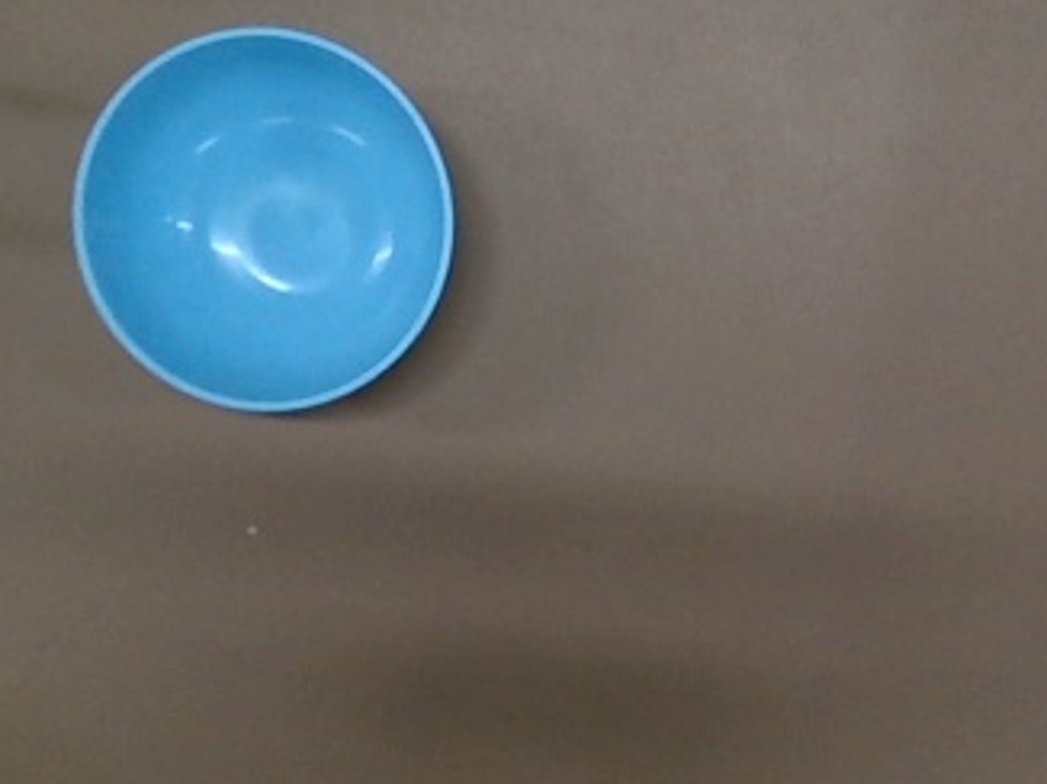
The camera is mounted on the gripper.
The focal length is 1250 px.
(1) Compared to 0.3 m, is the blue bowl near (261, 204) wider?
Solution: No
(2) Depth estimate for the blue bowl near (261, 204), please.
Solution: 47.6 cm
